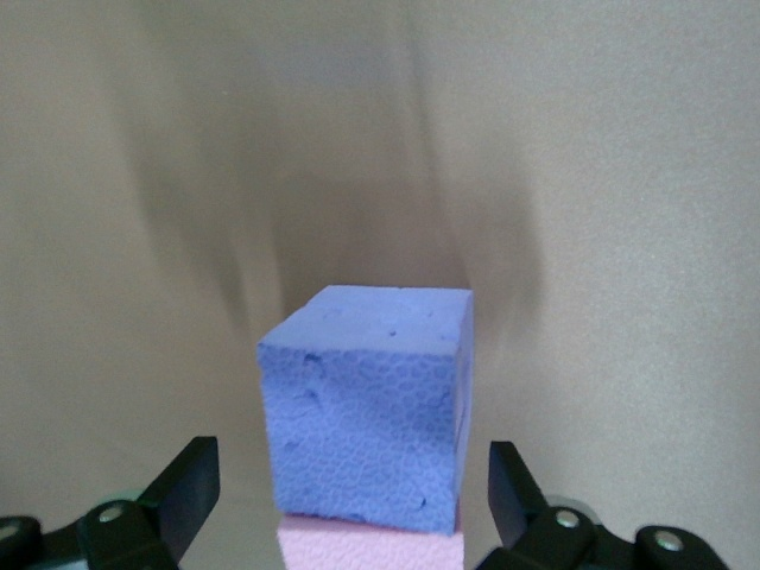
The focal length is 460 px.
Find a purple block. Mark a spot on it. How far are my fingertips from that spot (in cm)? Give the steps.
Where the fingertips would meet: at (354, 464), depth ≈ 16.4 cm
Purple block: at (369, 403), depth ≈ 12.8 cm
Forward = object depth − fingertip depth = 12.8 − 16.4 = -3.6 cm
Right of the fingertips ≈ 0.7 cm
Down from the fingertips ≈ -3.1 cm
Distance = √(forward² + right² + down²) = √((-3.6)² + 0.7² + (-3.1)²) = 4.8 cm
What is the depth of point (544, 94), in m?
0.15
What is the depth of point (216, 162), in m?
0.18
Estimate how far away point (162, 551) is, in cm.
8.4
